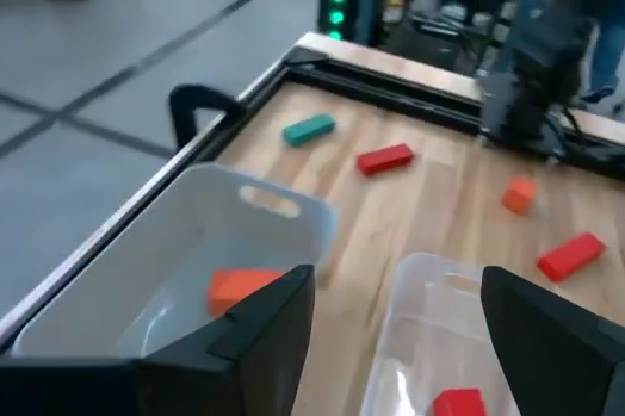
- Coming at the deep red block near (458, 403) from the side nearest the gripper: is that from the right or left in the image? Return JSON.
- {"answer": "left"}
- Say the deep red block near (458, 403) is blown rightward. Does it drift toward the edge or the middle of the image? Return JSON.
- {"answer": "the edge"}
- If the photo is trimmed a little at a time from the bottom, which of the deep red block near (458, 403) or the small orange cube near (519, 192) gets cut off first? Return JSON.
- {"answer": "the deep red block"}
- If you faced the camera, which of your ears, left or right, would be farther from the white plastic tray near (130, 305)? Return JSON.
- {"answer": "left"}
